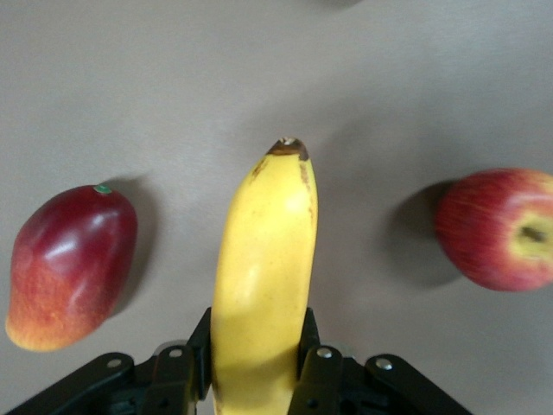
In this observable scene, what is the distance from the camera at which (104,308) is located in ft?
0.72

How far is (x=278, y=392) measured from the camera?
12.9cm

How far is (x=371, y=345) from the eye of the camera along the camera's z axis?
262 mm

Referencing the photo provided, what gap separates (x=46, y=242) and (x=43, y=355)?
0.433 ft

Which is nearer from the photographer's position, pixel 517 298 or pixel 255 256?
pixel 255 256

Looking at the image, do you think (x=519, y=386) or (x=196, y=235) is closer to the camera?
(x=196, y=235)

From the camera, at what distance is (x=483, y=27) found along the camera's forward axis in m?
0.22

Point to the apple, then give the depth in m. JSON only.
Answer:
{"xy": [497, 228], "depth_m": 0.179}

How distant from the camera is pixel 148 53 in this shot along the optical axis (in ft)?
0.73

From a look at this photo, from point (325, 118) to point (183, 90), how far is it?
98mm

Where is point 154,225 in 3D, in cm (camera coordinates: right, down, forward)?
(-9.1, 1.0, 24.4)

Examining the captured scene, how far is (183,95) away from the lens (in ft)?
0.74

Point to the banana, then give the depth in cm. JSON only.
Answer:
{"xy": [263, 285], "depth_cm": 12.4}

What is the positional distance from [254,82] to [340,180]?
0.09 meters

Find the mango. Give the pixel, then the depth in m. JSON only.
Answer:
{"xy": [70, 268], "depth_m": 0.196}

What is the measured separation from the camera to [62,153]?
0.768ft

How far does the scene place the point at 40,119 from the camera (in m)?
0.23

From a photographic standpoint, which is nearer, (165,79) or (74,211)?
(74,211)

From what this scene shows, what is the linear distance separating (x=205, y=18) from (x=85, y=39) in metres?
0.08

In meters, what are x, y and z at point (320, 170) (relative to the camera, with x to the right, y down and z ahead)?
(0.029, -0.028, 0.236)
